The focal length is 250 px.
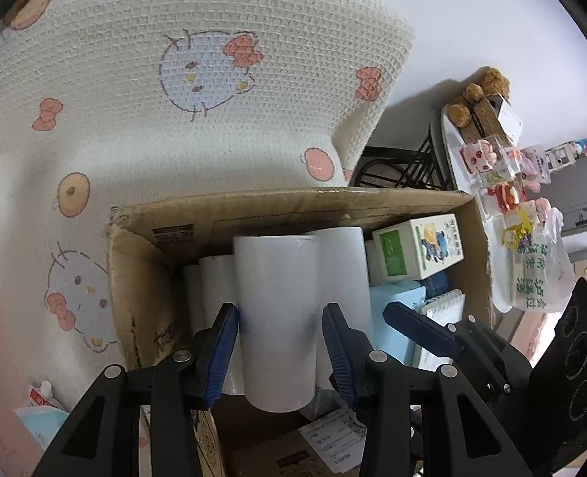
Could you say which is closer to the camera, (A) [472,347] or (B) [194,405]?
(B) [194,405]

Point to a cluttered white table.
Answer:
(500, 189)

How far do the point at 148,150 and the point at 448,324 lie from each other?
342 mm

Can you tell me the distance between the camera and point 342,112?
0.301m

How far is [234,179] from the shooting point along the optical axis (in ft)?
0.950

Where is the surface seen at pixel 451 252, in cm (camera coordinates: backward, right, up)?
(-18.8, 14.4, -1.1)

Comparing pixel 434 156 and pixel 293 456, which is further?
pixel 434 156

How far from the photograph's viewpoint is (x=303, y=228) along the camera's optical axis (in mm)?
146

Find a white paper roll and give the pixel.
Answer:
[275, 321]

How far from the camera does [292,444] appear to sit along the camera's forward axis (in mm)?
176

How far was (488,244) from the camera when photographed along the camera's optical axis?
0.603ft

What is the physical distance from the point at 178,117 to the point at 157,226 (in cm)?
22.1

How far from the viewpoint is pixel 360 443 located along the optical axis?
16.6 cm

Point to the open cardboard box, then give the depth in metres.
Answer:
(289, 205), 0.113 metres

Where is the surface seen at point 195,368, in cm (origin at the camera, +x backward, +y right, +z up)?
(-6.9, -3.3, -4.4)

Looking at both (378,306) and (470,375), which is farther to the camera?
(378,306)

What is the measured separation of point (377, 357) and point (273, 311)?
0.049 metres

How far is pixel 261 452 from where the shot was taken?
0.548ft

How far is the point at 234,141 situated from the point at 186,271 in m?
0.194

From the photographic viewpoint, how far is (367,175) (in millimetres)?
892
